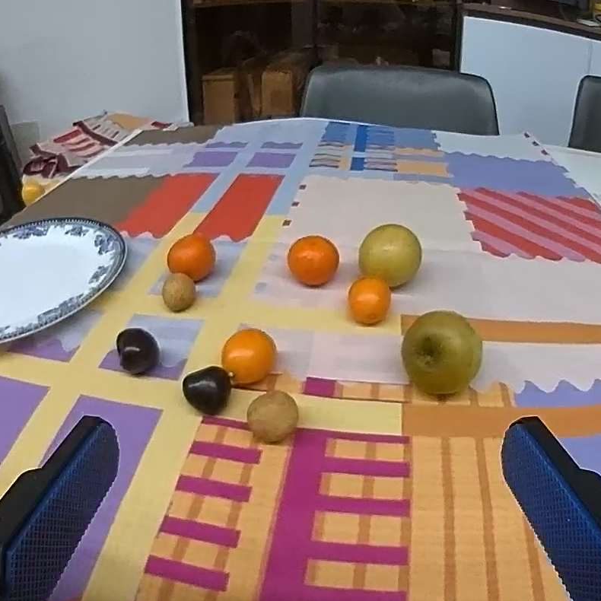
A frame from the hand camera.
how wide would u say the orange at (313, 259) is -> 0.039 m
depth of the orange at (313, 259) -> 0.357 m
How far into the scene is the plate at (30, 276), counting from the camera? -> 0.382 m
